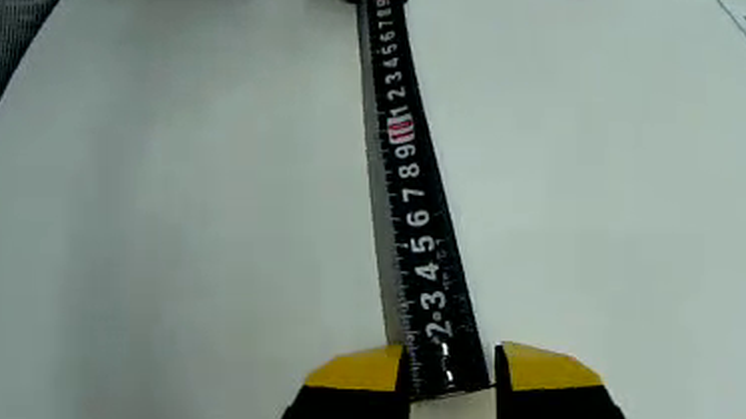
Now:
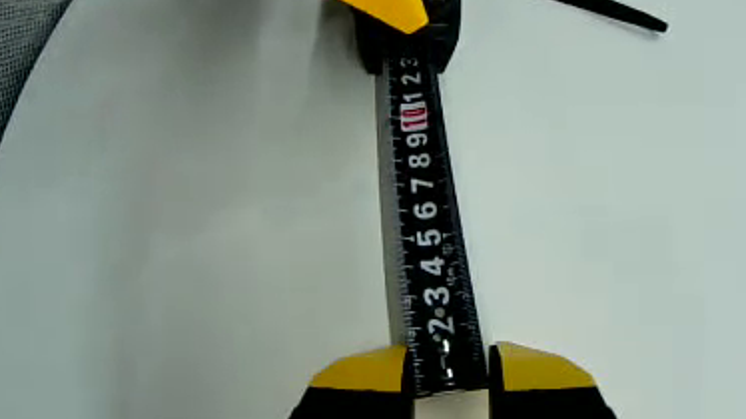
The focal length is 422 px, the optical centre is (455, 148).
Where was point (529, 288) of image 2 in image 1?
[483, 148]
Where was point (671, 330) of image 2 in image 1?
[614, 192]
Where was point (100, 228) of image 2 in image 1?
[111, 123]
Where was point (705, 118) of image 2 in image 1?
[633, 46]
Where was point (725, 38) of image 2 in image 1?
out of view
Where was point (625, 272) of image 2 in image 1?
[566, 143]
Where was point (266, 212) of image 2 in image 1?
[263, 97]
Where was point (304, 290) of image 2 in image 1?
[292, 150]
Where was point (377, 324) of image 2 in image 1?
[355, 172]
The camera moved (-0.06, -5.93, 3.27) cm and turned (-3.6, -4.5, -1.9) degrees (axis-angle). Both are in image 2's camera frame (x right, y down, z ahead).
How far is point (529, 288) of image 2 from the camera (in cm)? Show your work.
Same point in image 1: (483, 148)
Lens distortion: small
Without the rotation = (483, 148) rotated by (3.6, 4.5, 1.9) degrees = (517, 123)
Shift in y = 123 - 288 = -165 px
Pixels from centre = 123 - 148 = -25 px
Depth = (focal length * move down - pixels from centre * move ahead) / shift = (422 * (-5.93) - (-25) * 3.27) / (-165) = (-2502.46 - (-81.75)) / (-165) = -2420.71 / (-165) = 14.7 cm
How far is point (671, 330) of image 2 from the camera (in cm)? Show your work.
Same point in image 1: (614, 192)
Lens distortion: too large to triangulate
Depth by eye ~ 13.7 cm
